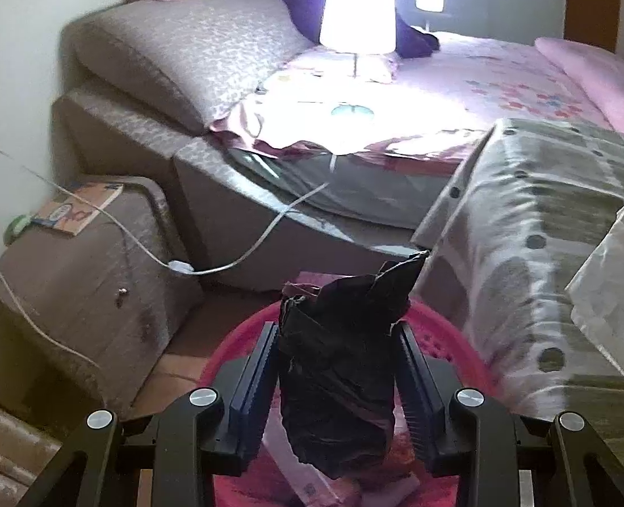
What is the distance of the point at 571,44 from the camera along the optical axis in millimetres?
1285

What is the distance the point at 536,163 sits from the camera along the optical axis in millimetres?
295

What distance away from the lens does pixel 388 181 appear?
2.334 feet

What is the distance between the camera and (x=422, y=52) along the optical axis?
50.33 inches

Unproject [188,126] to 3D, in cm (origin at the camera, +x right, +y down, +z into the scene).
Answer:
(-31.4, -31.5, 80.4)

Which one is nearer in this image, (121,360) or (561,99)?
(121,360)

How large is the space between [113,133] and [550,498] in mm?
959

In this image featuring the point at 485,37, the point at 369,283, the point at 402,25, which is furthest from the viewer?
the point at 485,37

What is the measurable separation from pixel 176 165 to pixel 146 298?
32.9 cm

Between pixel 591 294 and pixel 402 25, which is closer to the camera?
pixel 591 294

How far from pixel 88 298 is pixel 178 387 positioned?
34.6 centimetres

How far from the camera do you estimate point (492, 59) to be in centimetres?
127.9

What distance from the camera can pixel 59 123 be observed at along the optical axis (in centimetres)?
76.4

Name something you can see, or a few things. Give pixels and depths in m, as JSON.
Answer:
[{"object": "crumpled black wrapper", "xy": [342, 375], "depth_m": 0.101}]

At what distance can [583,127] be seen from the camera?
1.343 ft

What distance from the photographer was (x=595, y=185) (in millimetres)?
266

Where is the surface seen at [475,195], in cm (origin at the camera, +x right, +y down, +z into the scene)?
(15.7, -5.6, 31.0)

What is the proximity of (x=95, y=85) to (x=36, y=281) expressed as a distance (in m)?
0.569
